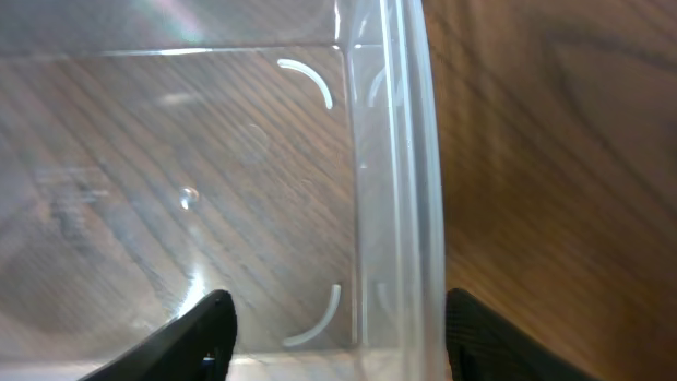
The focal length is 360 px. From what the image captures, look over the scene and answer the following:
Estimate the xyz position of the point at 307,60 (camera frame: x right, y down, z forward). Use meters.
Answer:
(-0.017, -0.069, 0.188)

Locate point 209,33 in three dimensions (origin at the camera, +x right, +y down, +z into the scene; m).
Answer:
(-0.070, -0.086, 0.190)

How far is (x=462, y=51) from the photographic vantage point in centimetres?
18.9

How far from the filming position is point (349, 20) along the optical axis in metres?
0.191

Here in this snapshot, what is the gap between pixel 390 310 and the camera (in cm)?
17.3

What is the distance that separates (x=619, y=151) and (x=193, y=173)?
220 millimetres

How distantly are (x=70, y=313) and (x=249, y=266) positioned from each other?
0.303 ft

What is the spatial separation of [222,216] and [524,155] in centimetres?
15.8

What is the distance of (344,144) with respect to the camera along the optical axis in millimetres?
183

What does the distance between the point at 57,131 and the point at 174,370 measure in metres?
0.182

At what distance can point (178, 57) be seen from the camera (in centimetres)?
18.9

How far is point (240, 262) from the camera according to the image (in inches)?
6.93

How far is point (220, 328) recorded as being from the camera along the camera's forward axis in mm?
85

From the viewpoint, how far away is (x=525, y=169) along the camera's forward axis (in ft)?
0.596

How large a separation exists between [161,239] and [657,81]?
27.1 cm

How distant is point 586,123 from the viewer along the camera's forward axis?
185 millimetres

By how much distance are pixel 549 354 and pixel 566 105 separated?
16.6cm

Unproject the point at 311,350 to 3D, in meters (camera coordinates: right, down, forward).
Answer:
(-0.013, 0.078, 0.171)
